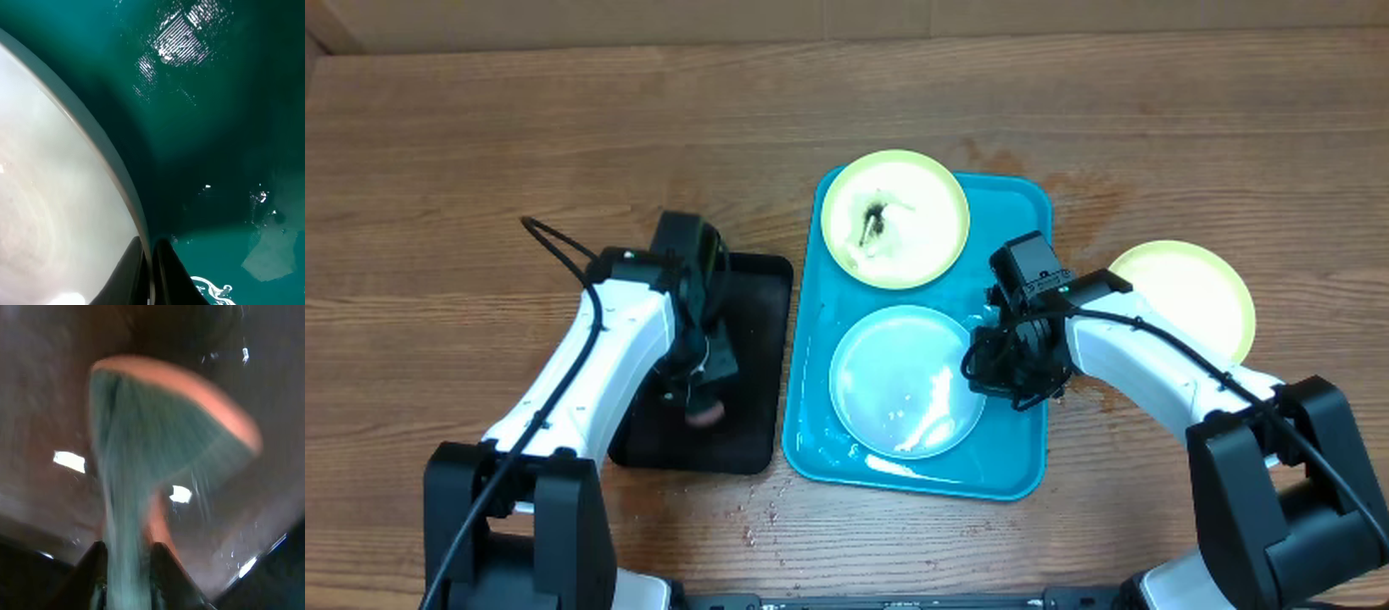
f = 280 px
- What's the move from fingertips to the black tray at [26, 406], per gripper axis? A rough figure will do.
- Shift 46 mm left, 38 mm up and 54 mm forward.
